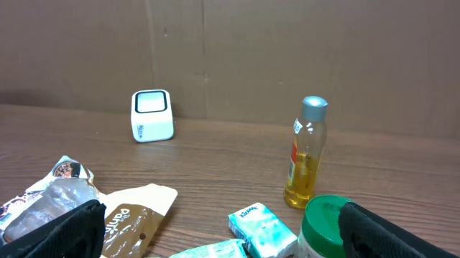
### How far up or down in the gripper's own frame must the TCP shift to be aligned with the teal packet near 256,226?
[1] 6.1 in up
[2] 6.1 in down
[2] 6.1 in down

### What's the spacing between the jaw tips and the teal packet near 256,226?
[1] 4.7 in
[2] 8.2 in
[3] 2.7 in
[2] 8.2 in

